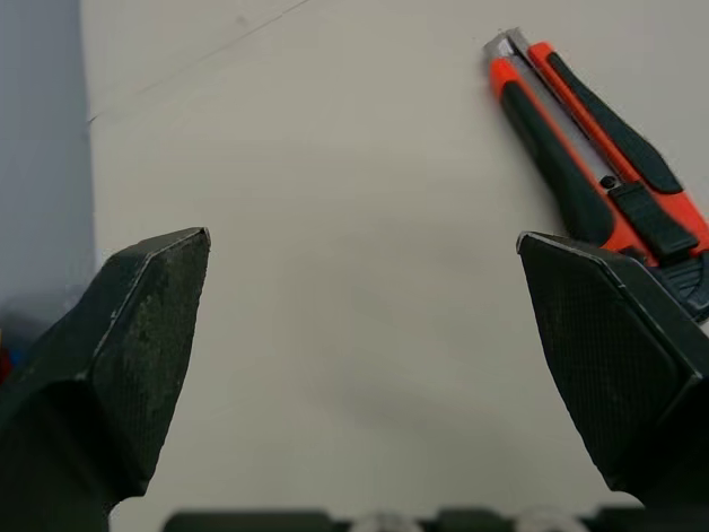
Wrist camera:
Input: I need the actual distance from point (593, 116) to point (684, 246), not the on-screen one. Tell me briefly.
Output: It's about 6.7 cm.
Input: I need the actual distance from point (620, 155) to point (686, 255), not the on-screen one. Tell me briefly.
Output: It's about 4.7 cm.
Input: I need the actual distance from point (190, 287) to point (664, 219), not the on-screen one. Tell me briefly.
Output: It's about 15.9 cm.
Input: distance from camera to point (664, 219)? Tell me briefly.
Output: Roughly 15.5 cm.
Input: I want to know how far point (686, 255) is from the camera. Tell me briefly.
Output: About 15.0 cm from the camera.
